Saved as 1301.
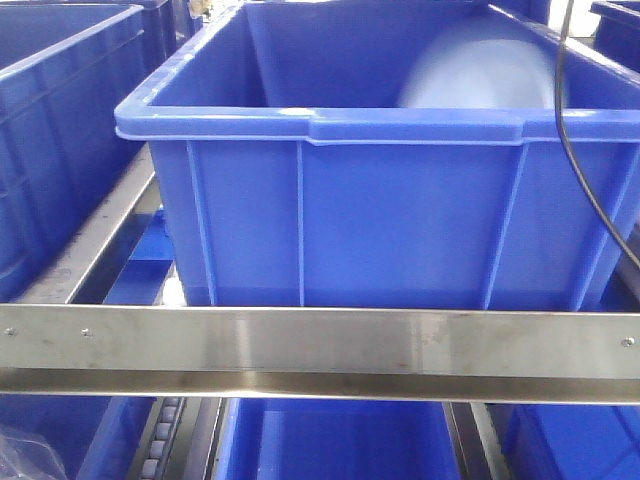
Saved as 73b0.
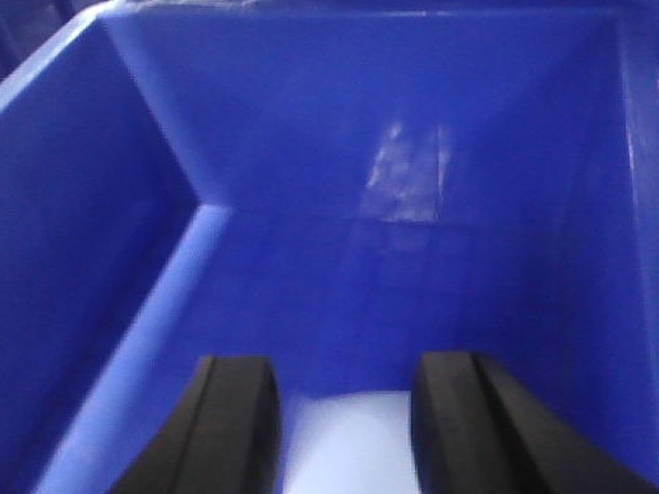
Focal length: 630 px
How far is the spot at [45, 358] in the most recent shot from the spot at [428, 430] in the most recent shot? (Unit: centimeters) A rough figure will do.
36
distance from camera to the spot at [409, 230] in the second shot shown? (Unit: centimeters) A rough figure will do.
49
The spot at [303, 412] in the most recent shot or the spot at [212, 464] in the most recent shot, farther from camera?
spot at [303, 412] in the most recent shot
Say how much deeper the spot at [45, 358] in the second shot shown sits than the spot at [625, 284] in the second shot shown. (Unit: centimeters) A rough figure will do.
15
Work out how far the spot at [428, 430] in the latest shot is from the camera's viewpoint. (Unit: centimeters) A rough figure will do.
10
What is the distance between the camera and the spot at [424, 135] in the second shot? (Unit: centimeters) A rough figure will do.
42
